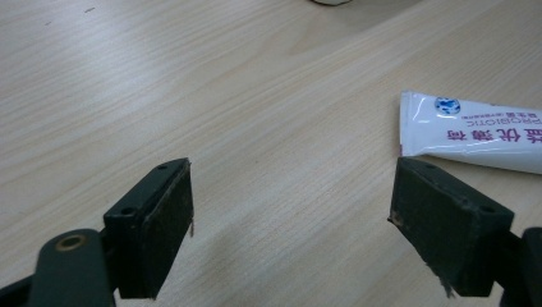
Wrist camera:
Tell me the distance from the viewpoint to the spot at column 480, row 214. [meters] Round it. Just the number.
Answer: 0.06
Measure the spot at column 45, row 58 to the spot at column 180, row 133, straight line. [meters] Round it. Just the number.
Answer: 0.13
Guess how far the spot at column 275, row 251 is from the lens. [meters] Round it. Just the number.
Answer: 0.12
Depth check: which is nearer the camera, the spot at column 146, row 292 or the spot at column 26, row 129?
Answer: spot at column 146, row 292
please estimate depth for the spot at column 58, row 197
[meters] Round it. Just the number.
Answer: 0.14
Give me the depth of the spot at column 180, row 133. [meters] Round it. Just the number.
Answer: 0.16
Checking: how far is the spot at column 45, row 58 from my camera right now (meters)? Round it. Just the number.
Answer: 0.20
